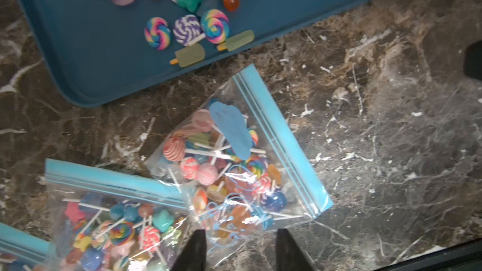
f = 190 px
the ziploc bag at pixel (234, 160) sideways correction	Left: 0.2 inches.
camera depth of the ziploc bag at pixel (234, 160)	7.0 inches.
offset from gripper axis to the pale blue zip strip at pixel (248, 77)	Right: 0.4 inches, up: 2.0 inches.
end effector advance needed to reach the pale blue zip strip at pixel (248, 77)	5.0 inches.
